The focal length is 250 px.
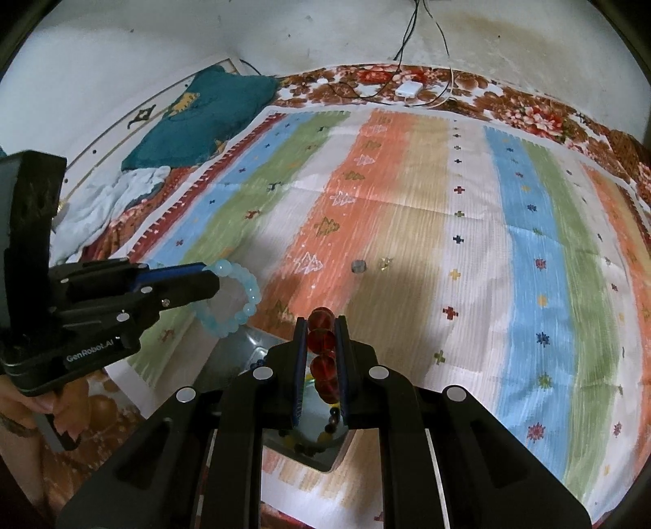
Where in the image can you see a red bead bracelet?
(322, 354)

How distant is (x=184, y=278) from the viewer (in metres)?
0.13

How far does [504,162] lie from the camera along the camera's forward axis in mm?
401

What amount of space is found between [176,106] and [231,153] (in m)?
0.45

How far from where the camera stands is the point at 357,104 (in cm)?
66.1

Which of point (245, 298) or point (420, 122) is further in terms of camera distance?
point (420, 122)

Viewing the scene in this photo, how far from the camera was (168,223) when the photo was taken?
462mm

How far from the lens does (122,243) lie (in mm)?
437

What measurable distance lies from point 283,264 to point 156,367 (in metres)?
0.23

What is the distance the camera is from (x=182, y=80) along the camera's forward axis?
71.4 centimetres

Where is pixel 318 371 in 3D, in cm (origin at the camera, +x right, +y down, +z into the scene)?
(-0.3, 5.1, 11.4)

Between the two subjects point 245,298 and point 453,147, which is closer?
point 245,298

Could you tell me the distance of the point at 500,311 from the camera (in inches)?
9.45

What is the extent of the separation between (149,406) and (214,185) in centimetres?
47.2

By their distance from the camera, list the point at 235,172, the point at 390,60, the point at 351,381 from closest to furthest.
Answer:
the point at 351,381
the point at 235,172
the point at 390,60

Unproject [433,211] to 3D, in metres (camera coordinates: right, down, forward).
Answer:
(0.166, -0.085, 0.352)

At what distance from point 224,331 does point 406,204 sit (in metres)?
0.32

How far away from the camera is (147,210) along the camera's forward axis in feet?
1.66
